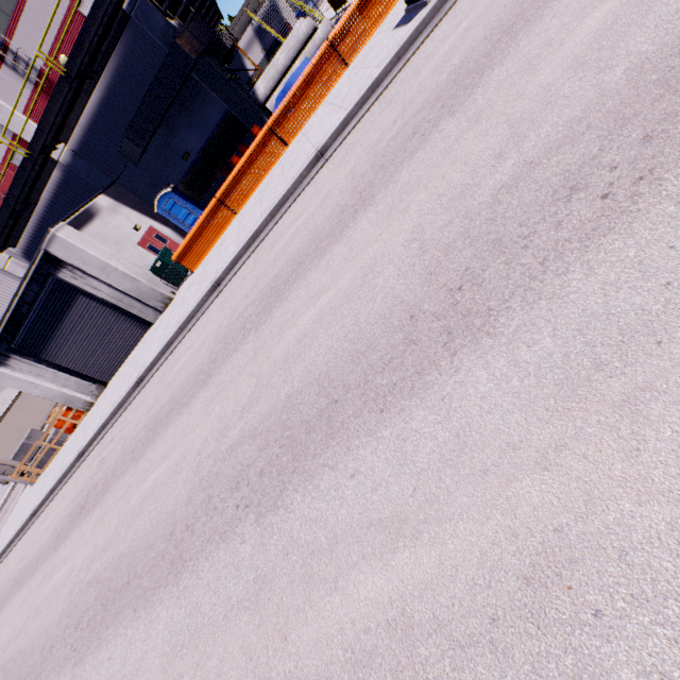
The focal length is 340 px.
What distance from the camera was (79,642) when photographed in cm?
586

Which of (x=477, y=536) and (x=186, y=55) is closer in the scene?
(x=477, y=536)

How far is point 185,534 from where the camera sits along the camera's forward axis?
16.3ft

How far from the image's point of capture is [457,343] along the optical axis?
306 centimetres

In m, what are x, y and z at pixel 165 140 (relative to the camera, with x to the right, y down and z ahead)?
(-9.57, -10.91, 18.62)

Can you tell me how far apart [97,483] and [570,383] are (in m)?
12.8

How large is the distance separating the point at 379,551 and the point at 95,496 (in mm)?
10712

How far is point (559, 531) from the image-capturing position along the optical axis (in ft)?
6.29

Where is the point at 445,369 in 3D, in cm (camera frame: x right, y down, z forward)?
(94, 26, 302)

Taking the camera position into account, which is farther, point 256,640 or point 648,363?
point 256,640

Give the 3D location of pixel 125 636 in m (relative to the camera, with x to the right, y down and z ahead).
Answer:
(-3.03, 4.20, 4.80)

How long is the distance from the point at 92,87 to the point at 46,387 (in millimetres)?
14955

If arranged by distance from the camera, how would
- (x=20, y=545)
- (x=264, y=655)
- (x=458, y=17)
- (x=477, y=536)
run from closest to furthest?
(x=477, y=536)
(x=264, y=655)
(x=458, y=17)
(x=20, y=545)

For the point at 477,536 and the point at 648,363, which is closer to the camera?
the point at 648,363

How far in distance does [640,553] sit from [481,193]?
3.44 meters

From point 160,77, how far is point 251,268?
13.7m

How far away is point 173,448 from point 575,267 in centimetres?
742

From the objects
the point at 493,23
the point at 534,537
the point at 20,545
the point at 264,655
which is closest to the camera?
the point at 534,537

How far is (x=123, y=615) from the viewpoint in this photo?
515 cm

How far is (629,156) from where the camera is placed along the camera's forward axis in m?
2.71

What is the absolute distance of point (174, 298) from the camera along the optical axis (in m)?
15.5

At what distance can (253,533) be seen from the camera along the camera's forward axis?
12.7 ft

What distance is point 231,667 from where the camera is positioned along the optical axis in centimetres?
316
